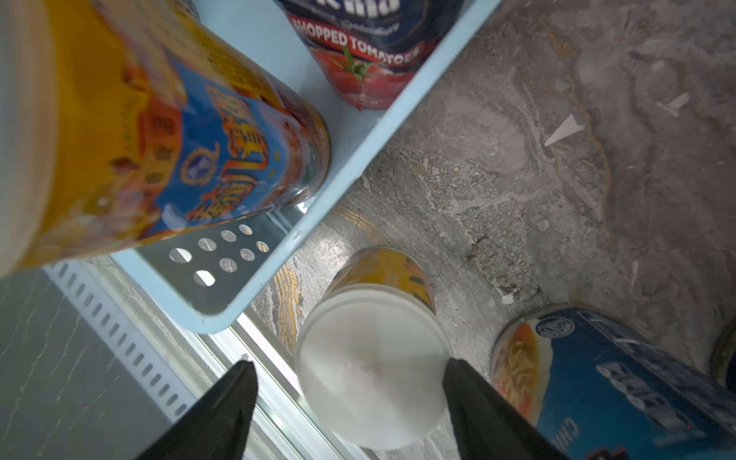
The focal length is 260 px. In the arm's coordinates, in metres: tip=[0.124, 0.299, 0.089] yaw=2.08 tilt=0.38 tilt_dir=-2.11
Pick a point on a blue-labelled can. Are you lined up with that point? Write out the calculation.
Blue-labelled can: pixel (614, 401)
Going straight down, the gripper lands at: (357, 363)
Error right in the image ~ 0.095 m
Error up in the image ~ -0.008 m
Image right, in the arm's axes = (cos(yaw), sin(yaw)) = (cos(2.08), sin(2.08)) = (-0.487, 0.873)
Image up, in the arm's axes = (-sin(yaw), cos(yaw)) = (-0.873, -0.487)
Move = error right * image right + error up * image up = 0.095 * (-0.487, 0.873) + (-0.008) * (-0.873, -0.487) = (-0.039, 0.087) m
Target = tip + move = (0.124, 0.299) + (-0.039, 0.087) = (0.085, 0.386) m
Distance to move = sqrt((-0.039)**2 + 0.087**2) = 0.095 m
Lined up (within 0.02 m)? 0.095 >= 0.02, so no
